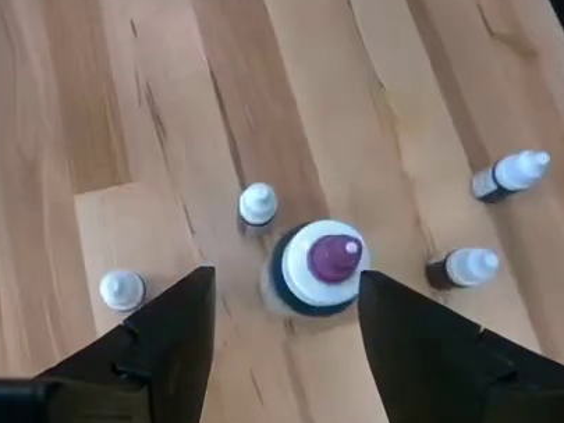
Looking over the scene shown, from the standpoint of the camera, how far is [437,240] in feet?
0.823

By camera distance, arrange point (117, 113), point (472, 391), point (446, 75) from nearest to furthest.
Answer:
1. point (472, 391)
2. point (117, 113)
3. point (446, 75)

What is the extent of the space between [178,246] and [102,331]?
0.186 ft

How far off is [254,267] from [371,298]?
0.461 feet

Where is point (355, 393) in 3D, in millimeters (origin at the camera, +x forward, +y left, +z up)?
(226, -36, -91)

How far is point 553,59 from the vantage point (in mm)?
290

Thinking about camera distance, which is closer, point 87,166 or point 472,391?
point 472,391

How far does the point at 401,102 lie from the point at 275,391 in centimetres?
17.7

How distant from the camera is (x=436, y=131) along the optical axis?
0.880 ft

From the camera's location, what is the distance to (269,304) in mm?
232

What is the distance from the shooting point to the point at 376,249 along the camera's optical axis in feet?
0.806

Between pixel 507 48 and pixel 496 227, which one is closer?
pixel 496 227

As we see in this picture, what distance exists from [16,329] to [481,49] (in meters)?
0.309

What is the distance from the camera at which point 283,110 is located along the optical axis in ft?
0.857

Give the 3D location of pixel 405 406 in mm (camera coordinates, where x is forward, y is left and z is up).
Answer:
(84, -23, -36)

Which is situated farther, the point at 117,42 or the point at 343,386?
the point at 117,42

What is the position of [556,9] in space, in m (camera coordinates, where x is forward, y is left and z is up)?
(0.300, -0.177, 0.131)

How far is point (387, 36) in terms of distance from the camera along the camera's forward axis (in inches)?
11.08

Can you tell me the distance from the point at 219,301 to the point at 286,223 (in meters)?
0.054

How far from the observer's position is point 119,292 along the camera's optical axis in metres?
0.184

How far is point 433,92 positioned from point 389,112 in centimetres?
3.1

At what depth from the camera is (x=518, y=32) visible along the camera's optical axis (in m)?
0.292

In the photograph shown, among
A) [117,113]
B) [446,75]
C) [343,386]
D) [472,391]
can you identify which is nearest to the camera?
[472,391]
